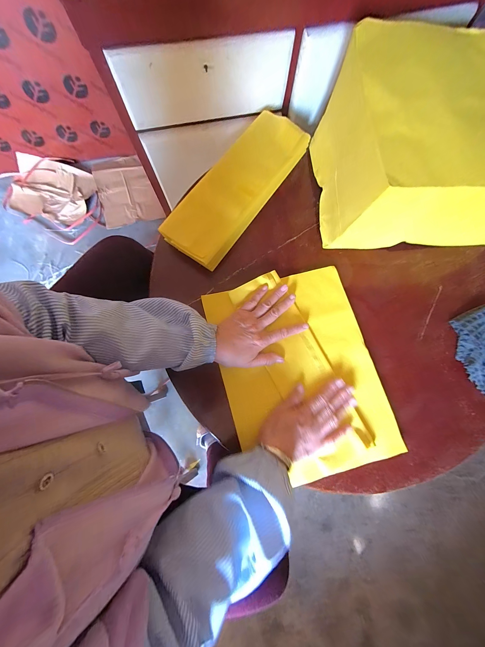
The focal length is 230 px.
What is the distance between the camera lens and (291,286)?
443 millimetres

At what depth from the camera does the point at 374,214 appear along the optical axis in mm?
337

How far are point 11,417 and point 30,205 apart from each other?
1.284 metres

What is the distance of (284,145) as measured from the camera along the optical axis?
0.459 metres

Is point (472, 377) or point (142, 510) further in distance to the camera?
point (472, 377)

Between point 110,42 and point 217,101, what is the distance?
19.9cm

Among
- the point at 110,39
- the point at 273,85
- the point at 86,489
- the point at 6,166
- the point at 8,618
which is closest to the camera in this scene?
the point at 8,618

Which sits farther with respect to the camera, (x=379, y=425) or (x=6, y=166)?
(x=6, y=166)

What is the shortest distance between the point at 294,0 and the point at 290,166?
224mm

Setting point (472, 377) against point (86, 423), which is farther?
point (472, 377)

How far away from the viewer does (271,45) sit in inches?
16.43

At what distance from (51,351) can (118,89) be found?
528 mm

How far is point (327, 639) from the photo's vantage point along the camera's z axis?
2.498 ft

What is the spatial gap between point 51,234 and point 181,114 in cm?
87.5

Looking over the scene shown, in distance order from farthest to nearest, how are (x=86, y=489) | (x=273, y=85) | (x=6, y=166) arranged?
(x=6, y=166) → (x=273, y=85) → (x=86, y=489)

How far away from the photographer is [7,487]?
6.29 inches

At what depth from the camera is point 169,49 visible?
392 mm

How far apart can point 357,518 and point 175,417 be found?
76.6 cm

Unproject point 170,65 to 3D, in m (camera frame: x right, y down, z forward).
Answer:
(-0.129, -0.464, 0.410)

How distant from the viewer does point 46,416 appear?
191 mm

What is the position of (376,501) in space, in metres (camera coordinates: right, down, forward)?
(0.500, 0.666, 0.851)

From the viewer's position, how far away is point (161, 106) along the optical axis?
0.476 meters

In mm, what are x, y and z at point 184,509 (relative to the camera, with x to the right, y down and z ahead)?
(-79, 253, 310)
